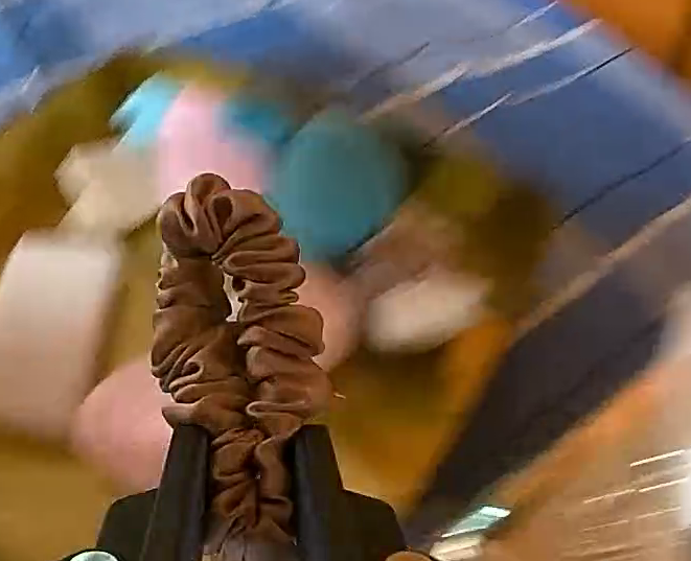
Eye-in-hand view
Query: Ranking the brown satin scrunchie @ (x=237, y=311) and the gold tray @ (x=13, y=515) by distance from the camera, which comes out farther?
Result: gold tray
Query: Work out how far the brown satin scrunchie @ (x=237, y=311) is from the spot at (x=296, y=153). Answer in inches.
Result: 6.7
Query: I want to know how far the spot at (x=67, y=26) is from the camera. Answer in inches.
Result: 18.7
